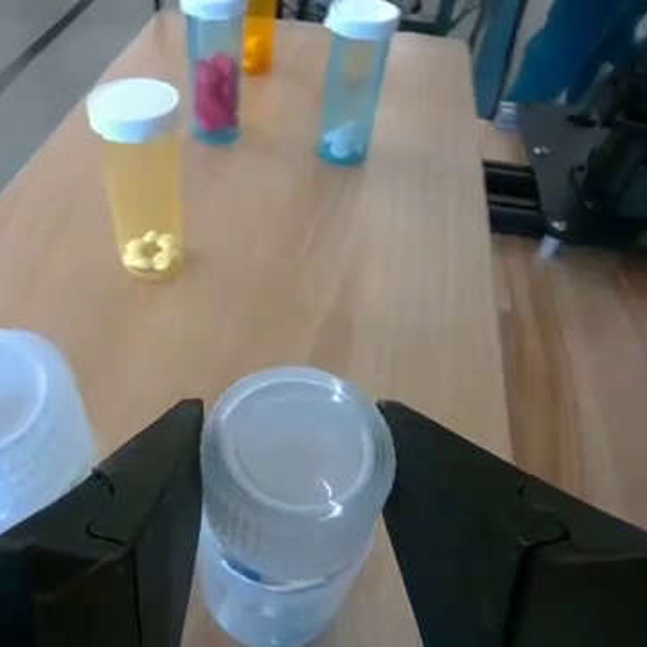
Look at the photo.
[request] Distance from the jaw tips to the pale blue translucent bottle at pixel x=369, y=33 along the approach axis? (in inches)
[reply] 5.9 in.
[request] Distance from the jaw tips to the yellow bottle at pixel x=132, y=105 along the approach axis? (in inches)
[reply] 3.3 in.
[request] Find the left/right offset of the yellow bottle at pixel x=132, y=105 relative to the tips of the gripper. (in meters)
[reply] Left: 0.043 m.
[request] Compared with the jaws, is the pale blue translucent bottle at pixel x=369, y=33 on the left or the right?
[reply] Right.
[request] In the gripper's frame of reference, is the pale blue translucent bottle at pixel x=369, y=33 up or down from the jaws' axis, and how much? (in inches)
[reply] Up: 3.4 in.
